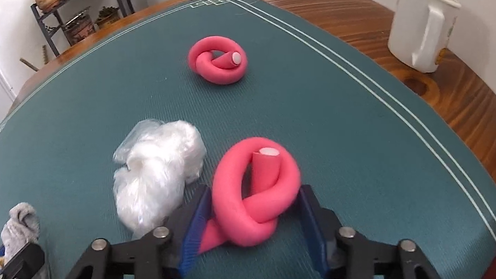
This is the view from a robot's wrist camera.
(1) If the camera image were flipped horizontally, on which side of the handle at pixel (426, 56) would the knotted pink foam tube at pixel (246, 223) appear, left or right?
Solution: right
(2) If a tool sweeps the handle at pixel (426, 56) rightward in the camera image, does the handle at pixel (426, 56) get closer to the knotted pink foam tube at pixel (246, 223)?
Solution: no
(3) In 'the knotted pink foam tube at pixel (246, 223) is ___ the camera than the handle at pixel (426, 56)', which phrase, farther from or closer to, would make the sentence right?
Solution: closer to
